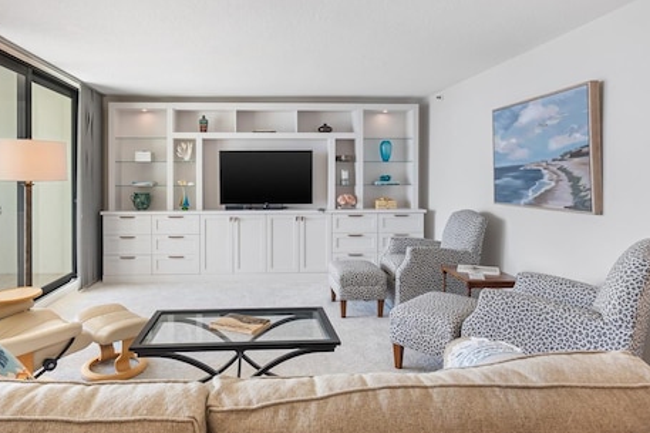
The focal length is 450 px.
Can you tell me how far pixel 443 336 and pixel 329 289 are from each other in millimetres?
2411

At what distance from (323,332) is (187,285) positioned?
315 centimetres

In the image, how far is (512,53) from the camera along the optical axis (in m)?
3.93

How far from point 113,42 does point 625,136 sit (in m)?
3.52

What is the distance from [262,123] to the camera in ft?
19.2

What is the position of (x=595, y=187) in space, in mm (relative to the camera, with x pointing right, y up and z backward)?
(1718, 191, -3113)

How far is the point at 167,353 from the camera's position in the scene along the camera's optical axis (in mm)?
2103

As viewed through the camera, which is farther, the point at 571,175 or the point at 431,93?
the point at 431,93

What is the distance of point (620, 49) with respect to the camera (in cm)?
295

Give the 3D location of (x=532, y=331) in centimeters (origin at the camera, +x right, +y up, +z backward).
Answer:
(103, -57, -241)

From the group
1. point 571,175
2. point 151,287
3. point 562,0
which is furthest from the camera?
point 151,287

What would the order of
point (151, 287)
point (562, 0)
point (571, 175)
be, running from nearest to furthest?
point (562, 0) < point (571, 175) < point (151, 287)

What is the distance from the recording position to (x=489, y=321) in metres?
2.50

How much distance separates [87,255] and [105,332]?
276cm

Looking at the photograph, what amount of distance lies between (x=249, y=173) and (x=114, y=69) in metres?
2.09

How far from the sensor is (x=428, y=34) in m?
3.35

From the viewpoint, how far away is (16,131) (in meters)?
3.65

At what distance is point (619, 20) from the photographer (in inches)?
117

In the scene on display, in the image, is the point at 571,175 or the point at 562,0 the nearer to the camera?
the point at 562,0

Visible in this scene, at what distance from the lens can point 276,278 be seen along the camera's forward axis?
5554mm

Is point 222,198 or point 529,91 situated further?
point 222,198

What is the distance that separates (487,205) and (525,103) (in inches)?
43.9

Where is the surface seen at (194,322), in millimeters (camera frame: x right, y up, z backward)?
(-767, -616, -2554)
